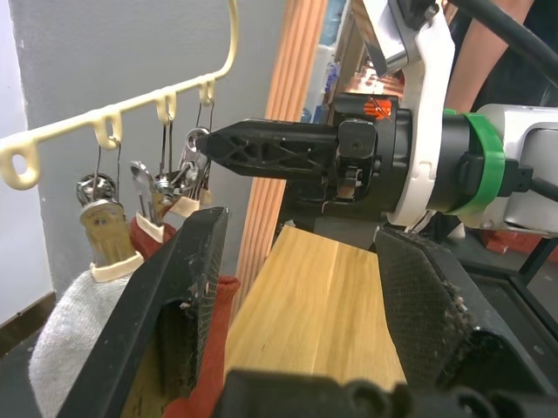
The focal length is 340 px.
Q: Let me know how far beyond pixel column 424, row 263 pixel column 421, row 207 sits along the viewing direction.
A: 7.6 centimeters
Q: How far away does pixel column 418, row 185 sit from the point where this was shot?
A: 14.5 centimeters
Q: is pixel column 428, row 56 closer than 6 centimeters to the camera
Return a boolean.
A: false
